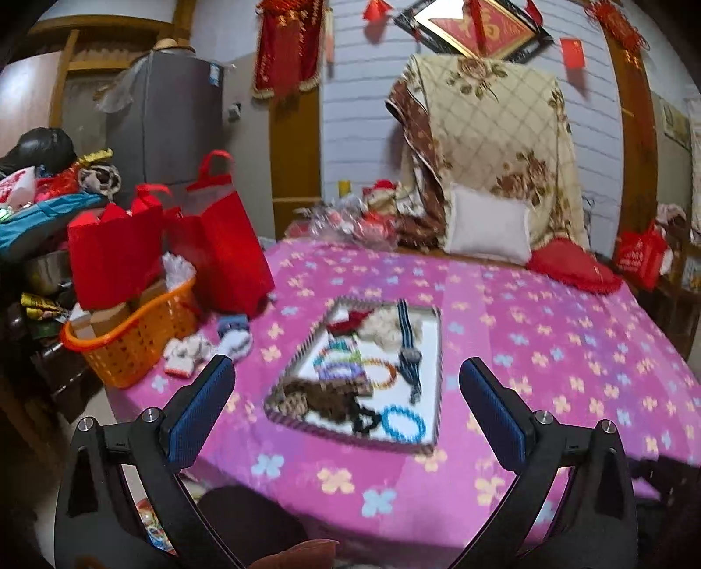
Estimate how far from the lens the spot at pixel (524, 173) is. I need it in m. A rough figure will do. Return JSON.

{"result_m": 1.00}

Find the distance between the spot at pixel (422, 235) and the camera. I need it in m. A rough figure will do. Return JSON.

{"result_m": 1.10}

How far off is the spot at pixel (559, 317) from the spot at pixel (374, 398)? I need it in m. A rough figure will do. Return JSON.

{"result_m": 0.55}

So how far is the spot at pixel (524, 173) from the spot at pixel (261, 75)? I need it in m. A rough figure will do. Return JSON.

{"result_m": 1.60}

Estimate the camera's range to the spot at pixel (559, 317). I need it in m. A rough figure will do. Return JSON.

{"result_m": 0.54}

